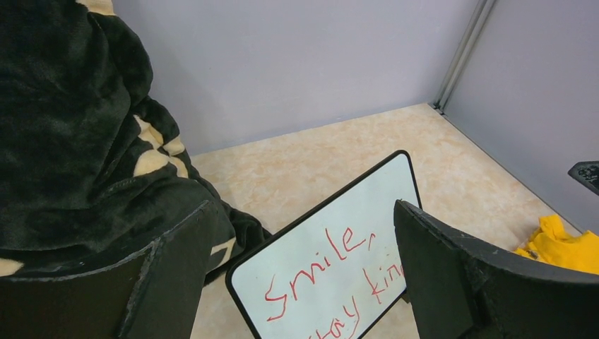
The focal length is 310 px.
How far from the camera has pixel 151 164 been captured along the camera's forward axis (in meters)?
0.392

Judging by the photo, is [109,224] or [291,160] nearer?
[109,224]

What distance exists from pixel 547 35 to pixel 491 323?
790mm

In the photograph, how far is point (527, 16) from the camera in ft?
2.138

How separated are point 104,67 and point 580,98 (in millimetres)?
829

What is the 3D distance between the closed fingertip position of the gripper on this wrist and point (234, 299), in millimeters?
205

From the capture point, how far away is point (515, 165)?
0.762 meters

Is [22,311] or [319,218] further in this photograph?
[319,218]

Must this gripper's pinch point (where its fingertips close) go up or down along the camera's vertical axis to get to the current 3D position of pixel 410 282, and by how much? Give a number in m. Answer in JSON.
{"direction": "down", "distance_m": 0.028}

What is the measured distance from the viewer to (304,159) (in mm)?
688

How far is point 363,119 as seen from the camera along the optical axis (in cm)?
81.1

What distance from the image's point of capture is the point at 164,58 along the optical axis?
1.738ft

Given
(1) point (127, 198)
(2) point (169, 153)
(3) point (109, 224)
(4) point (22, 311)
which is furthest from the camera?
(2) point (169, 153)

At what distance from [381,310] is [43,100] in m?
0.477

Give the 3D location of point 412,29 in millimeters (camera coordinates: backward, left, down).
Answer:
(-704, -250, -326)

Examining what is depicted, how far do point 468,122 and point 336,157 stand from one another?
436mm

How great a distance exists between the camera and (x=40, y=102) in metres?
0.292

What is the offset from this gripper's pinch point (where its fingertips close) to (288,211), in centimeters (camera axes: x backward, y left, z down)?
(-43.8, 3.0, 6.1)

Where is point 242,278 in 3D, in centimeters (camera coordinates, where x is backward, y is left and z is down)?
(-30.9, 6.3, 11.1)

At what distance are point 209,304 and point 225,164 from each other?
0.297m

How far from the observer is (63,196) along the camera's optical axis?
0.977ft

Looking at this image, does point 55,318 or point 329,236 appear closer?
point 55,318

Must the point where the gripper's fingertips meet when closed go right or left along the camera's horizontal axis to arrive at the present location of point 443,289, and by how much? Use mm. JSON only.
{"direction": "right", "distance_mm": 44}

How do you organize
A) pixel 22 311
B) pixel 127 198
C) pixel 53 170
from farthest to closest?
pixel 127 198 → pixel 53 170 → pixel 22 311

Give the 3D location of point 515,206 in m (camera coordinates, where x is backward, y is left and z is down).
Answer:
(-0.637, -0.445, 0.078)

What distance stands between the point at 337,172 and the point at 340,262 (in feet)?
1.010

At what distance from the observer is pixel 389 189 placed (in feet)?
1.379
